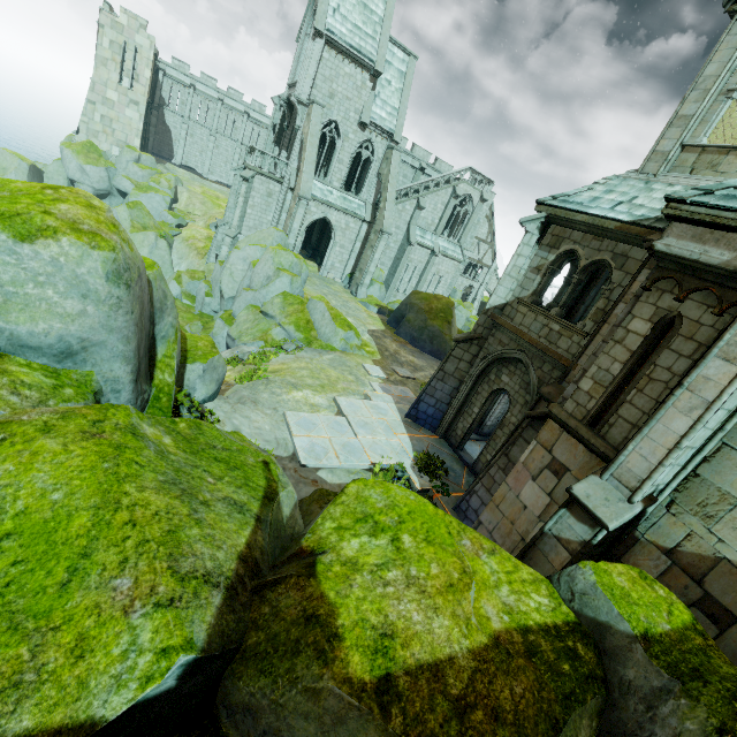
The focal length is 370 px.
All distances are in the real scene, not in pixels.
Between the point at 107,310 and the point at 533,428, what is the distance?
8.58 m

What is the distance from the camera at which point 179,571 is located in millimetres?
2289

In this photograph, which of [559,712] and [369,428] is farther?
[369,428]

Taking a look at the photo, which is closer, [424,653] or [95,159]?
[424,653]

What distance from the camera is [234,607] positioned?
248cm

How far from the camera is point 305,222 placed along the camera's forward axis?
99.5 ft

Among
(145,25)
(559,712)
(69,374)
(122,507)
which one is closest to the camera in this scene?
(122,507)

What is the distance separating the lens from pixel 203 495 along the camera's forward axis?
9.62 feet

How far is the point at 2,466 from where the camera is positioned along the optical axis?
2.19 meters

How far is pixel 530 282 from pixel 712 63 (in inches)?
253

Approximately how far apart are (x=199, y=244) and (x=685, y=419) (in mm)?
35906

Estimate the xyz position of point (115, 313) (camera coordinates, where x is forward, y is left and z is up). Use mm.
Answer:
(4652, 3191, 691)

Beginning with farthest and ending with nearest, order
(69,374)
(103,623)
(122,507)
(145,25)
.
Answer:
1. (145,25)
2. (69,374)
3. (122,507)
4. (103,623)

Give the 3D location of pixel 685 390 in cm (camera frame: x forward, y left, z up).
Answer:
(548, -471, -33)

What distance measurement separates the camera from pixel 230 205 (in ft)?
101

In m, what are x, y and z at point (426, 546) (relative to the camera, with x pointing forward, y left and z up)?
(3.21, -0.51, -1.55)

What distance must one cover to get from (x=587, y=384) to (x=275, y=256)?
19.3m

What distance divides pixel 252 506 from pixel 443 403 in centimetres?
1097

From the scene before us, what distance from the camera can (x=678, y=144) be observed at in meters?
9.46

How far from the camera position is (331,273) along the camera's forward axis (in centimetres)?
3344

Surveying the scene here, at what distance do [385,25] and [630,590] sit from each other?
35.7 m

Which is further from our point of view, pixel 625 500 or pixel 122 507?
pixel 625 500

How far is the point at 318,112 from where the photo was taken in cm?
2600
